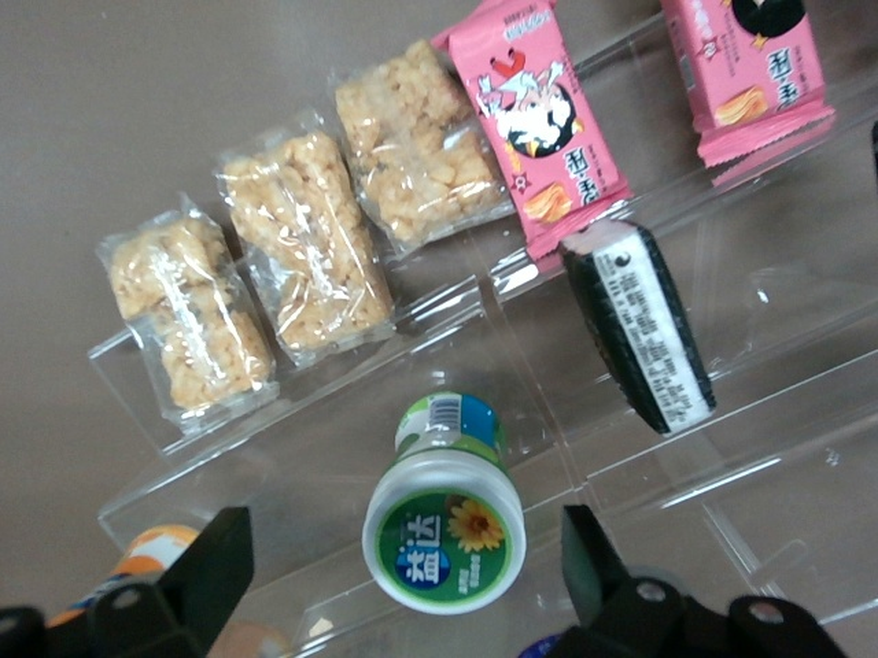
1. how far should the hand go to the side and up or down to be in front of the green gum
right by 0.4 inches; down by 0.5 inches
2. If the hand keeps moving straight where it points, how far until the fingertips are level with the green gum?
0.7 inches
